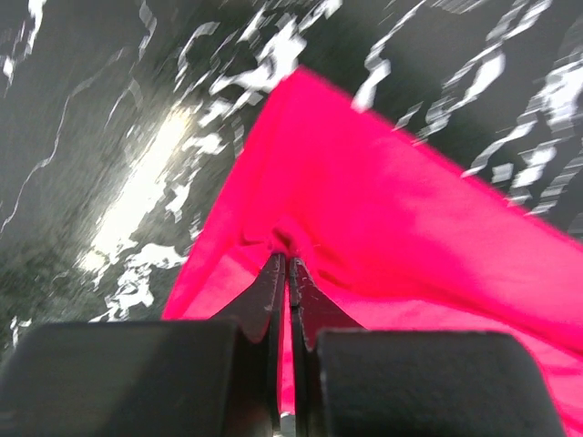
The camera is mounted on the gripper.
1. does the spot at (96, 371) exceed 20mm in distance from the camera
yes
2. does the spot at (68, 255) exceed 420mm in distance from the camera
no
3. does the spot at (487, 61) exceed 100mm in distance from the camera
yes
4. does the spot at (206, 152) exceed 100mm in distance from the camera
yes
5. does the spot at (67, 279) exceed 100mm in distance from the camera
yes
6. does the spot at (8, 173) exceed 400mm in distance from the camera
no
